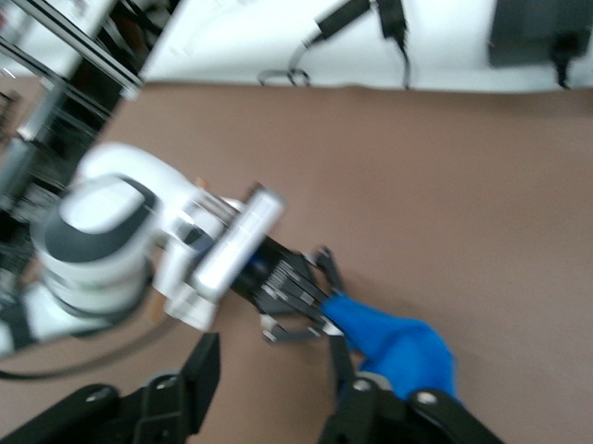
**Question:** How far apart, point to point, are pixel column 448, row 411 and pixel column 70, row 408, in inches? Number only.
**Answer:** 4.3

**Question:** How far apart, point to point, are pixel column 301, row 137 and pixel column 195, row 194, in inches? Number only.
**Answer:** 14.8

**Question:** How far apart, point to point, are pixel column 325, row 276 and pixel column 498, row 245, in inches? Number only.
**Answer:** 8.8

**Question:** Looking at this photo, is pixel column 195, row 194 farther from the camera than pixel column 448, row 411? Answer yes or no.
**Answer:** Yes.

